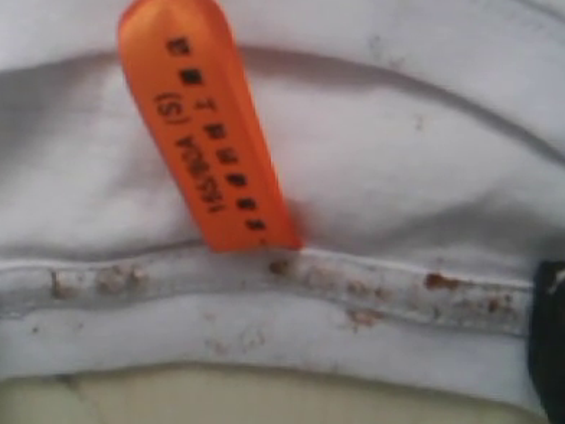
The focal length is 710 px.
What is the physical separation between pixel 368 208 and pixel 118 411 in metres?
0.07

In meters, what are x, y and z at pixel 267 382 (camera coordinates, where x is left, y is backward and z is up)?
(0.003, -0.142, -0.033)

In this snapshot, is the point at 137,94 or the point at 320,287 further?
the point at 320,287

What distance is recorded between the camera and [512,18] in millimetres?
108

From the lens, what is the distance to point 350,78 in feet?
0.37

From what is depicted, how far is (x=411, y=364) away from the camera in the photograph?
136mm

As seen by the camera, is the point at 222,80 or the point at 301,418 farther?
the point at 301,418

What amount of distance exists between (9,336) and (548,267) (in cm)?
9.7

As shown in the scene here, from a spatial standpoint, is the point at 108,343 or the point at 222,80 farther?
the point at 108,343

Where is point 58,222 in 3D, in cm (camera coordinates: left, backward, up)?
(4.0, -12.5, -0.2)

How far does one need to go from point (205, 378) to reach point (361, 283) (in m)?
0.04

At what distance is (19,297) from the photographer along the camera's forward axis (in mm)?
132

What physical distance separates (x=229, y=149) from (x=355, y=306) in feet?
0.14

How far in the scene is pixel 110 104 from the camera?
0.12m

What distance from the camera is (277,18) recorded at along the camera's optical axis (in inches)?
4.26

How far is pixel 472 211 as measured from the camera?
0.393 ft

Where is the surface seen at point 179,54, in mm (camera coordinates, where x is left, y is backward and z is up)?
(14, -93, 21)

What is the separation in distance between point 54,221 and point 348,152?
2.09 inches

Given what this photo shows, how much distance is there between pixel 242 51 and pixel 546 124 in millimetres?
49

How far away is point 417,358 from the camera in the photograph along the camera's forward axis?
0.14 meters

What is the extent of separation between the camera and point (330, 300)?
0.13 metres
